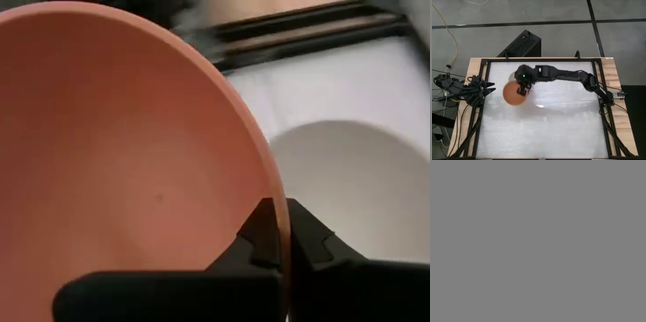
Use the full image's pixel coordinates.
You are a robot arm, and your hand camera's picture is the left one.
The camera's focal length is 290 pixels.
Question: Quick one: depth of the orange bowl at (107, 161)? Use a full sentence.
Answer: Along the camera's viewing axis, the orange bowl at (107, 161) is 0.150 metres out.

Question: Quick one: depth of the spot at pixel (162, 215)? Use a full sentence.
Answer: Along the camera's viewing axis, the spot at pixel (162, 215) is 0.148 metres out.

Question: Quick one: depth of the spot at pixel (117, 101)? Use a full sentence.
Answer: Along the camera's viewing axis, the spot at pixel (117, 101) is 0.135 metres out.

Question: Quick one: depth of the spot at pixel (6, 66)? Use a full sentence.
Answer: Along the camera's viewing axis, the spot at pixel (6, 66) is 0.118 metres out.

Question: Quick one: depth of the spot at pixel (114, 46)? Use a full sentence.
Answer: Along the camera's viewing axis, the spot at pixel (114, 46) is 0.109 metres out.

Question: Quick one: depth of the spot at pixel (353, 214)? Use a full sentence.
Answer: Along the camera's viewing axis, the spot at pixel (353, 214) is 0.313 metres out.

